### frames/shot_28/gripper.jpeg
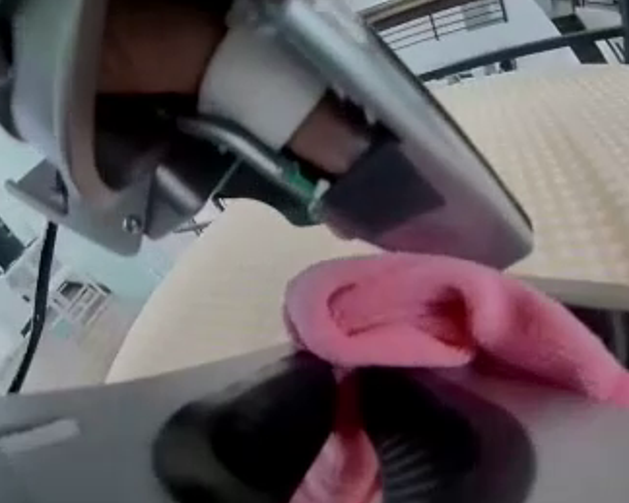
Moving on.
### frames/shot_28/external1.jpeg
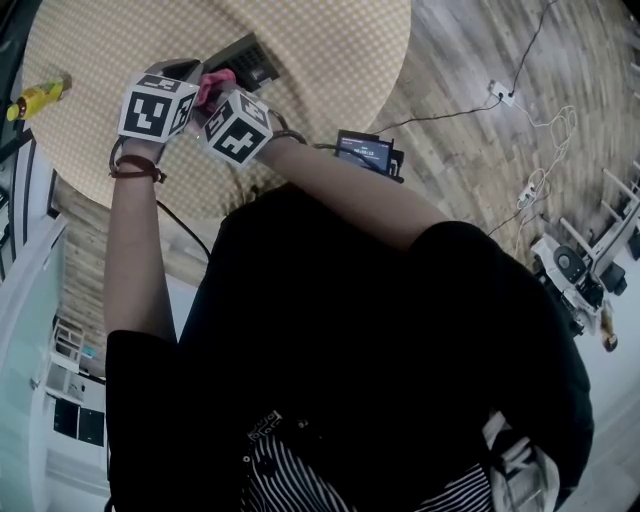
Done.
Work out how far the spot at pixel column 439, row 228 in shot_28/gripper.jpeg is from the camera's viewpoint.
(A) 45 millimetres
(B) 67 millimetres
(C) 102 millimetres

C

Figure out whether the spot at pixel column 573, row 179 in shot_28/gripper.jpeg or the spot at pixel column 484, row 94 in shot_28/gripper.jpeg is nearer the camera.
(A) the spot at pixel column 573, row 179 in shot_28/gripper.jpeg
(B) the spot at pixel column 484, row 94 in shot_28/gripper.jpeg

A

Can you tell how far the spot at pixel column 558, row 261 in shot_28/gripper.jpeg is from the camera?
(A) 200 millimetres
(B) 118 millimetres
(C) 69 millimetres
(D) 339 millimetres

A

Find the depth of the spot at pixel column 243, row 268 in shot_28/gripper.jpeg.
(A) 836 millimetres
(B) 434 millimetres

B

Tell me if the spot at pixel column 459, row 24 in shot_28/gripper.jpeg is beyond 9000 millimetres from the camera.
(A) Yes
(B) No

B

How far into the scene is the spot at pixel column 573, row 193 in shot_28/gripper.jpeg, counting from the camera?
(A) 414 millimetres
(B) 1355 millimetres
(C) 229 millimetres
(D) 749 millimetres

C

